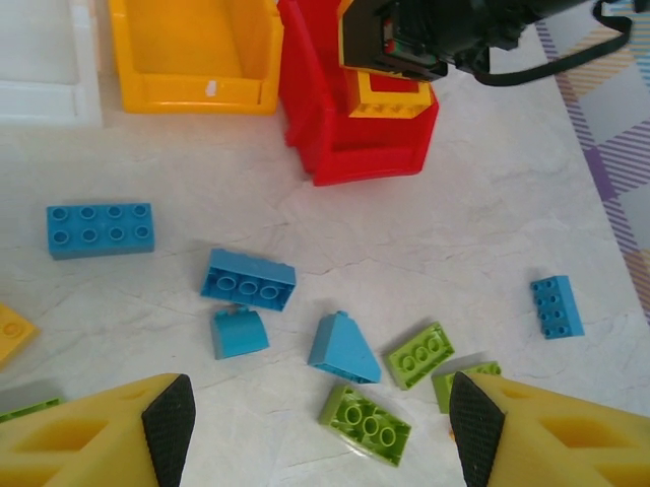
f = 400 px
Is it accurate to tell a viewer of this photo that the blue slope sits on the left side of the long blue brick at (100, 229)? Answer in JSON. Answer: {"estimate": "no"}
If the wrist camera were remounted upside down, on which side of the gripper would the long blue brick at (100, 229) show up in its photos, left or right? Answer in JSON. Answer: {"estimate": "right"}
